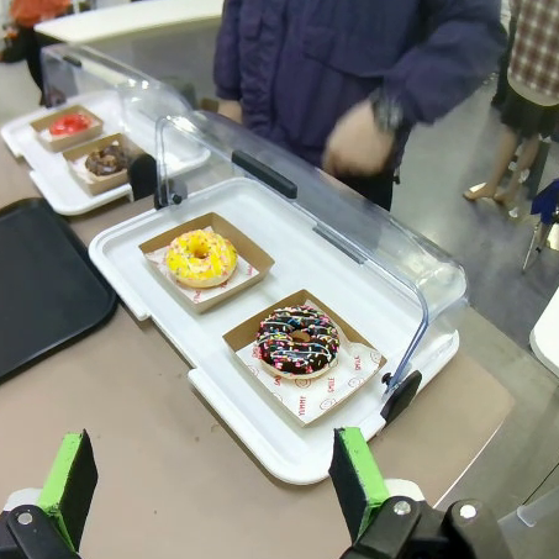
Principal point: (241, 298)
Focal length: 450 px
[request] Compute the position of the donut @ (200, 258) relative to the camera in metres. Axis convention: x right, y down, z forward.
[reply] (-0.055, -0.055, 0.605)
